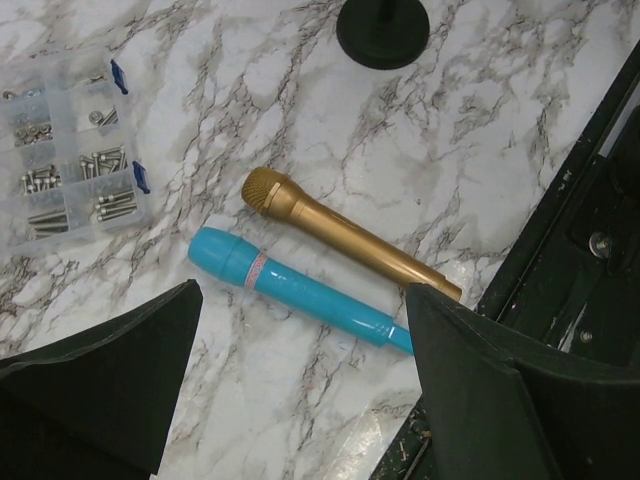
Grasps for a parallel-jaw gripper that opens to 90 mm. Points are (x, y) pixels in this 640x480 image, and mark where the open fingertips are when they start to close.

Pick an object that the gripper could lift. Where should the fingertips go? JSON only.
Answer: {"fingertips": [[55, 161], [142, 138]]}

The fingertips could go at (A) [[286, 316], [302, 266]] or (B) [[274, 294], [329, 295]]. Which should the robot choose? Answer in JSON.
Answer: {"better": "A", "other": "too_narrow"}

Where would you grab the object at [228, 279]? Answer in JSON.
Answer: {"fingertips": [[291, 320], [312, 270]]}

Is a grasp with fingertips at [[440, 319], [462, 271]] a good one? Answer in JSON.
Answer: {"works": false, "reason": "off_balance"}

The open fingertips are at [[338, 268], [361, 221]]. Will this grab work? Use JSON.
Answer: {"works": true}

